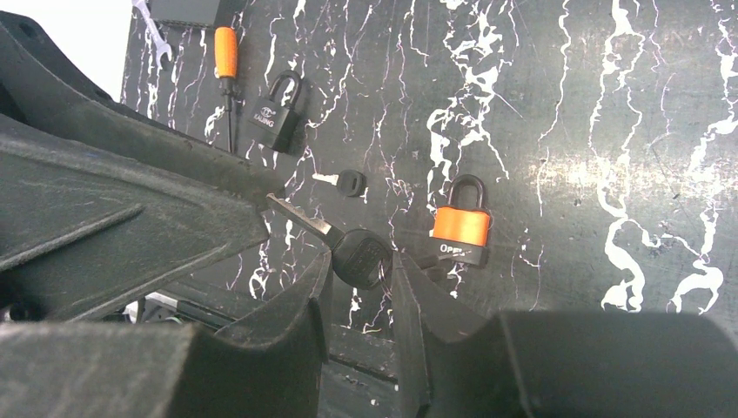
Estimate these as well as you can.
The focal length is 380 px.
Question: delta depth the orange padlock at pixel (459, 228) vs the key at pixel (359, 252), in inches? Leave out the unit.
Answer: 5.9

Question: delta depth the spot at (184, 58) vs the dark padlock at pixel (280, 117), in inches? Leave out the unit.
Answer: 5.3

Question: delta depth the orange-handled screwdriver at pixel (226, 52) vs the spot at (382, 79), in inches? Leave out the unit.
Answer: 3.6

